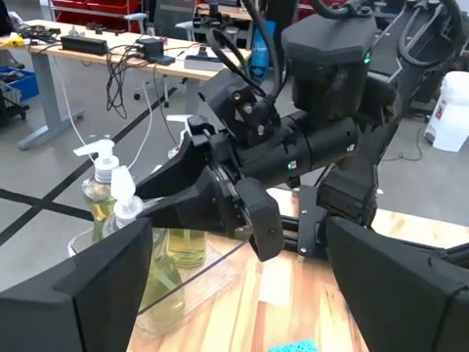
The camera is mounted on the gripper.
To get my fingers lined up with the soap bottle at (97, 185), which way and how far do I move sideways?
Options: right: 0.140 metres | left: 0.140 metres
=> left: 0.140 metres
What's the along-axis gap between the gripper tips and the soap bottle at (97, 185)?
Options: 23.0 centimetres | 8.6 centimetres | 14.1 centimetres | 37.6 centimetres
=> 23.0 centimetres
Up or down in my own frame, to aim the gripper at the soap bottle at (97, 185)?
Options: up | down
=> down
